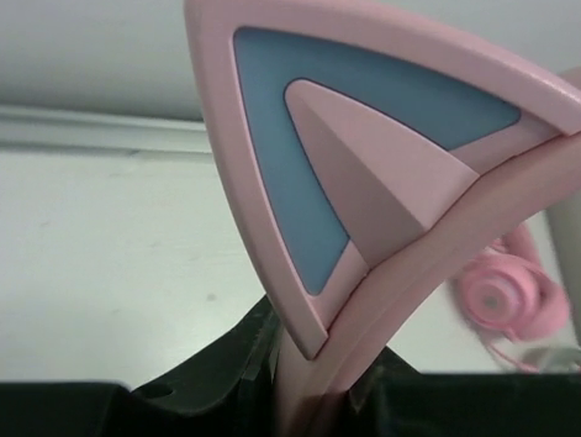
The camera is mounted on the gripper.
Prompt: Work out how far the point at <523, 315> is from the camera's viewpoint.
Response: 626 mm.

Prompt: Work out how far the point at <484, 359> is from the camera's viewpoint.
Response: 677 mm.

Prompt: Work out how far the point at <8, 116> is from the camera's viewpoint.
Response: 520 mm.

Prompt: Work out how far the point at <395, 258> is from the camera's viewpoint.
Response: 65 mm.

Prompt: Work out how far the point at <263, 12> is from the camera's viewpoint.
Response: 53 mm.

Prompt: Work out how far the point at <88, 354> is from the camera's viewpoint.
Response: 464 mm.

